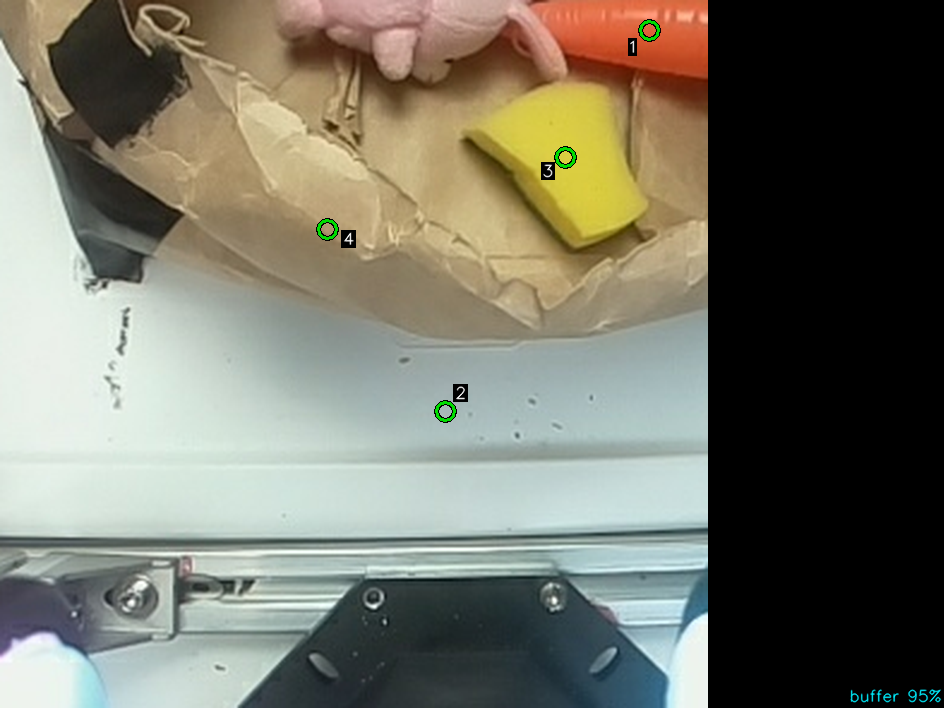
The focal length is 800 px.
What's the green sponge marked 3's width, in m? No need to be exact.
0.06 meters
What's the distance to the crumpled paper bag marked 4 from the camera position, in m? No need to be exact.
0.17 meters
